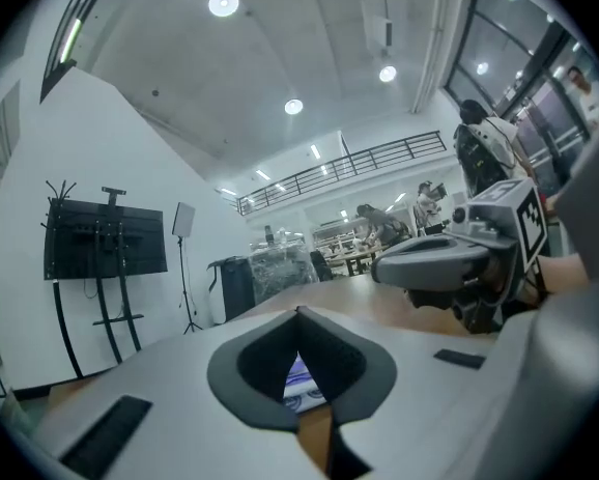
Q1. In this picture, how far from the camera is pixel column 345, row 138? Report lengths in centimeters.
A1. ~563 centimetres

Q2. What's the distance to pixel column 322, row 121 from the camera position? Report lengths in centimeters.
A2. ~506 centimetres

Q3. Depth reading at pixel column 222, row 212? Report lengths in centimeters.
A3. ~297 centimetres

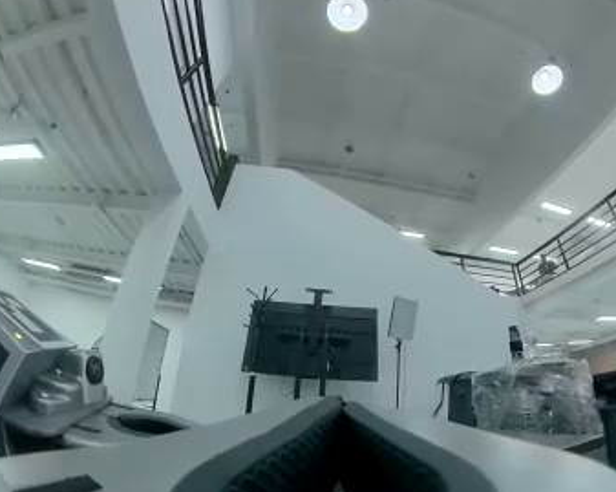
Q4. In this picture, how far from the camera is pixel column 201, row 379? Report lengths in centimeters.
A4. ~250 centimetres

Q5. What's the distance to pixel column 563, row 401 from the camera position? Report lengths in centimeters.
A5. ~98 centimetres

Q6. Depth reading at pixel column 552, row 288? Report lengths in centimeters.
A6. ~373 centimetres

